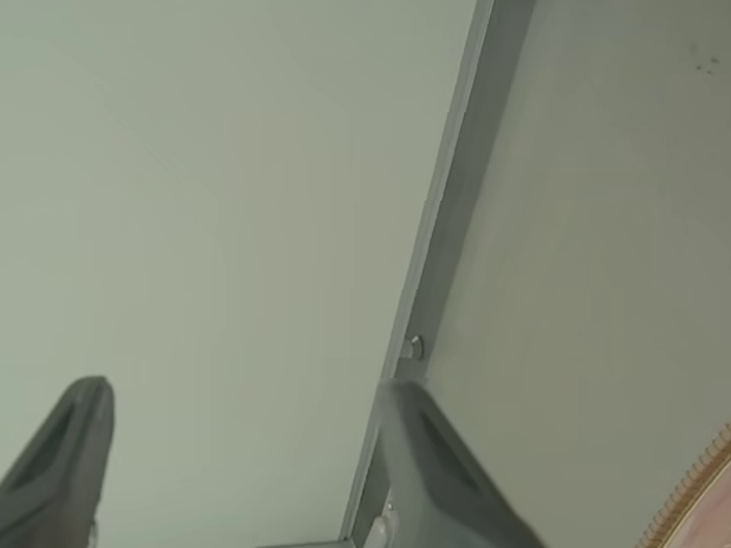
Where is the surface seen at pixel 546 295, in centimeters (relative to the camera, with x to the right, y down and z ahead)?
(18.7, 2.6, 78.2)

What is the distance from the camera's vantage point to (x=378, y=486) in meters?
1.073

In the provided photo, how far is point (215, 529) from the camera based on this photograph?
1.012 metres

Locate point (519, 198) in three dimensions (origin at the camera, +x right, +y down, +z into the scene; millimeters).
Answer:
(167, -82, 830)

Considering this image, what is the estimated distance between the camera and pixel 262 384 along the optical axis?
2.992 ft

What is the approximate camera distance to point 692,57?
62.2cm

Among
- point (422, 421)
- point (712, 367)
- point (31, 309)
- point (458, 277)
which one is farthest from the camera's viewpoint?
point (458, 277)

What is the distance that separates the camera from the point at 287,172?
0.788m

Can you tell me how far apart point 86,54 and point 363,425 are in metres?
0.630

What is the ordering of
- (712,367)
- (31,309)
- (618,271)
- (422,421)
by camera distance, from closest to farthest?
(422,421), (712,367), (618,271), (31,309)

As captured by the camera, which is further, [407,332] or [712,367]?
[407,332]

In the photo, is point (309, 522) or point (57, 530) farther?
point (309, 522)

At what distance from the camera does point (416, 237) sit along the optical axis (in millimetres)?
888

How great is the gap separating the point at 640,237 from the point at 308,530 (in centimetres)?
69.0

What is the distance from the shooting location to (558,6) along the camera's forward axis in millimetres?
776

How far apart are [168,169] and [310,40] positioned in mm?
201

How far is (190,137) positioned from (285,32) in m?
0.145

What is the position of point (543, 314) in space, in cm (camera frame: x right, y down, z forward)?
(18.6, 4.7, 78.5)

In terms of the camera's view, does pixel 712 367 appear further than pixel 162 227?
No

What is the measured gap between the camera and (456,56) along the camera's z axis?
2.610 feet

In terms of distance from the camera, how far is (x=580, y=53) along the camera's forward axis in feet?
2.446

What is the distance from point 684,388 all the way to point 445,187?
0.364m

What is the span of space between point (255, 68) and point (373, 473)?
0.639m
